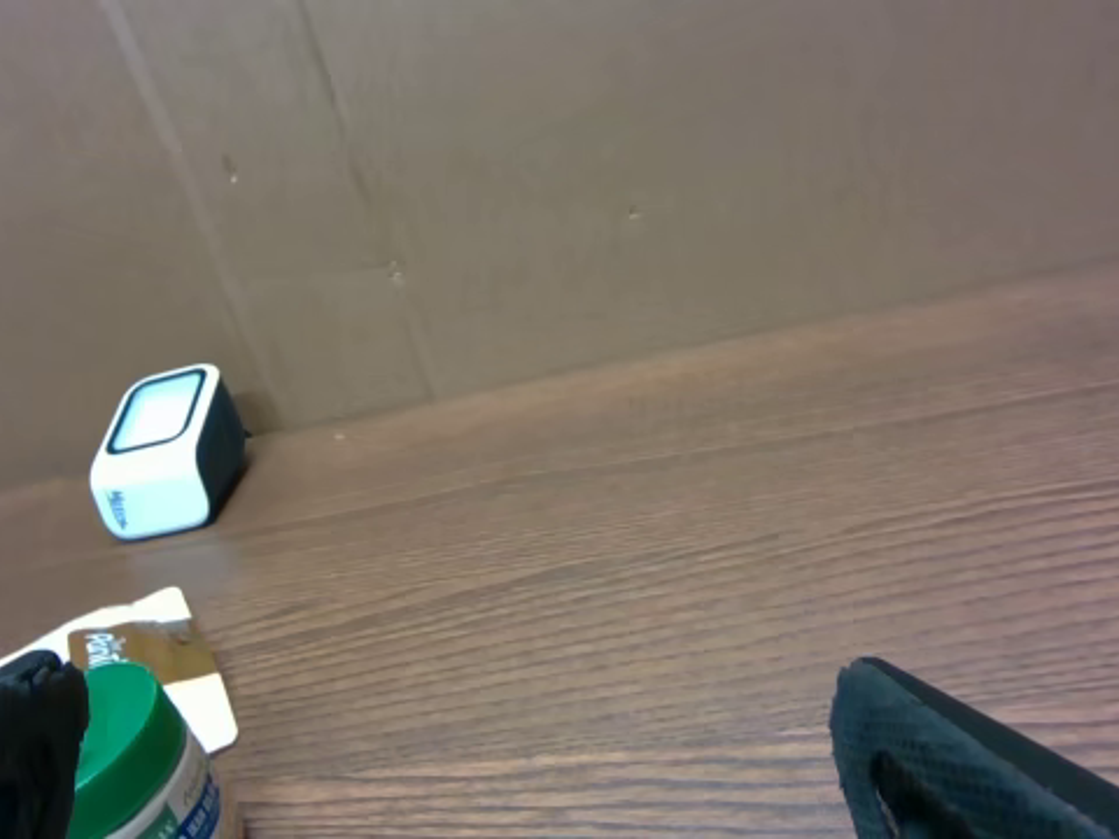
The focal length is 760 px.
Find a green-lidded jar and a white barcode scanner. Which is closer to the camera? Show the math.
Green-lidded jar: pixel (145, 781), depth ≈ 25.4 cm
White barcode scanner: pixel (166, 464), depth ≈ 54.8 cm
Comparison: 25.4 < 54.8
Closer to the camera: green-lidded jar
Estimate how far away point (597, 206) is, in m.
0.570
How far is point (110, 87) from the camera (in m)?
0.580
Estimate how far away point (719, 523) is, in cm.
40.4
